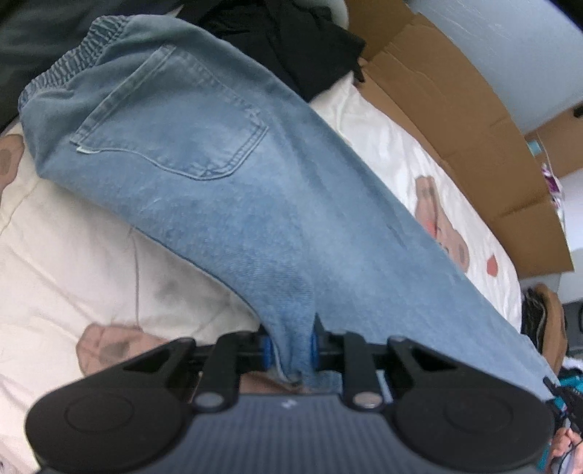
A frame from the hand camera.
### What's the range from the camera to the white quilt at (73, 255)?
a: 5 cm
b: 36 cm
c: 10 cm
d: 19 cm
d

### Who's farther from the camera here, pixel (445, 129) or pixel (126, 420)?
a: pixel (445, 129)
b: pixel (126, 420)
a

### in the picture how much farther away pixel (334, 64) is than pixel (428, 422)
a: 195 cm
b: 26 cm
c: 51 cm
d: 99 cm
b

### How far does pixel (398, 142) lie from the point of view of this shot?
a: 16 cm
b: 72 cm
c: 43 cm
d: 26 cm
c

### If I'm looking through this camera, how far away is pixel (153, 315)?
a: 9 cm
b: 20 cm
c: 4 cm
b

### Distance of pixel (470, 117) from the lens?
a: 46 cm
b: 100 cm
a

